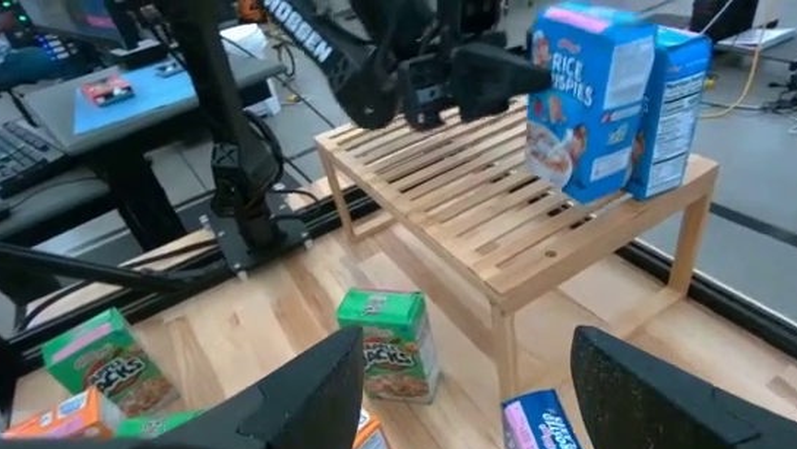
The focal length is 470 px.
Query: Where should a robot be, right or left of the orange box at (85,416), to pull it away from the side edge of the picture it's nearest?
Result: right
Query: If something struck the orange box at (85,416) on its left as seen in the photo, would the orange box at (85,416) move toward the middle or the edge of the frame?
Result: the middle
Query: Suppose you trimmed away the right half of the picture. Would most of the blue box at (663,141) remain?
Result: no
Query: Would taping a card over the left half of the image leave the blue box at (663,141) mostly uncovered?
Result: yes
